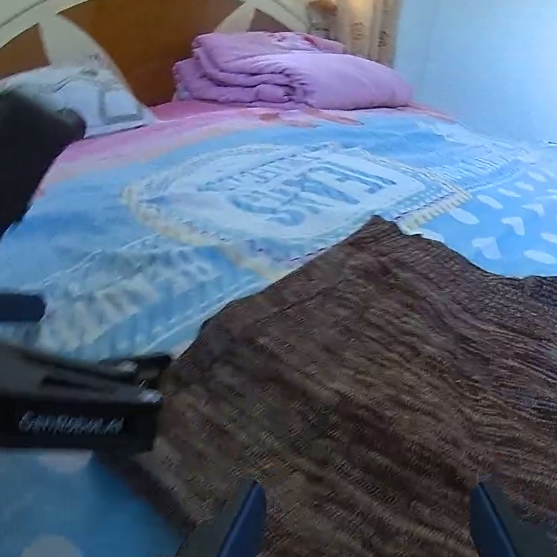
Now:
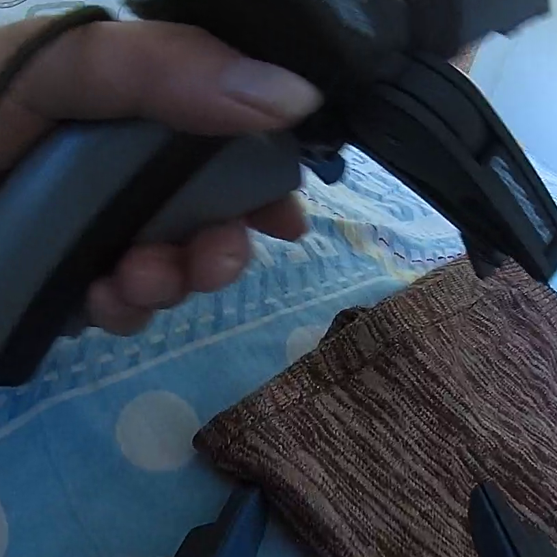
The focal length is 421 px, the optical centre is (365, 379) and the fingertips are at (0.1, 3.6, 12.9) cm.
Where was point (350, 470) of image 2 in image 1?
[200, 447]
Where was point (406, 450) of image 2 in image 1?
[251, 421]
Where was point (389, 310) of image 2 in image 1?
[232, 311]
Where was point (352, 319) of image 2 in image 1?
[205, 327]
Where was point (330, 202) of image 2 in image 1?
[220, 229]
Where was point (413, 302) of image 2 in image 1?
[262, 297]
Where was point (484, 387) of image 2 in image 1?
[341, 354]
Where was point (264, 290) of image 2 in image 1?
[151, 321]
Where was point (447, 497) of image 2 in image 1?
[290, 454]
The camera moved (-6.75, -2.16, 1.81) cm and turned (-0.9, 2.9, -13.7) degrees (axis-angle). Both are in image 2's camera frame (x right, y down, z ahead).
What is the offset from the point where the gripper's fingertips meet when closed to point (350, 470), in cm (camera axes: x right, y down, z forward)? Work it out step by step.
In image 1: (200, 447)
Lens distortion: noticeable, but triangulation still works here
Without the rotation = (200, 447) rotated by (0.9, -2.9, 13.7) degrees = (164, 397)
Disparity in x = 164 - 350 = -186 px
Pixels from centre = 164 - 365 = -201 px
Depth = (focal length × move right - pixels from centre × move ahead) / disparity = (421 × (-6.75) - (-201) × 1.81) / (-186) = (-2841.75 - (-363.81)) / (-186) = -2477.94 / (-186) = 13.3 cm
Right of the camera = (x - centre x) × depth / focal length = (350 - 365) × 13.3 / 421 = -0.5 cm
Down from the camera = (y - centre y) × depth / focal length = (470 - 379) × 13.3 / 421 = 2.9 cm
From the fingertips = (right, down, depth) - fingertips = (-0.5, 2.9, 13.3) - (0.1, 3.6, 12.9) = (-0.6, -0.7, 0.4) cm
Between the fingers? maybe
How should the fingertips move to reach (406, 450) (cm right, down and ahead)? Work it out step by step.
In image 1: (251, 421)
Lens distortion: small
Without the rotation = (251, 421) rotated by (0.9, -2.9, 13.7) degrees = (222, 384)
Disparity in x = 222 - 406 = -184 px
Pixels from centre = 222 - 365 = -143 px
Depth = (focal length × move right - pixels from centre × move ahead) / disparity = (421 × (-6.75) - (-143) × 1.81) / (-184) = (-2841.75 - (-258.83)) / (-184) = -2582.92 / (-184) = 14.0 cm
Right of the camera = (x - centre x) × depth / focal length = (406 - 365) × 14.0 / 421 = 1.4 cm
Down from the camera = (y - centre y) × depth / focal length = (450 - 379) × 14.0 / 421 = 2.4 cm
From the fingertips = (right, down, depth) - fingertips = (1.4, 2.4, 14.0) - (0.1, 3.6, 12.9) = (1.3, -1.2, 1.1) cm
Between the fingers? maybe
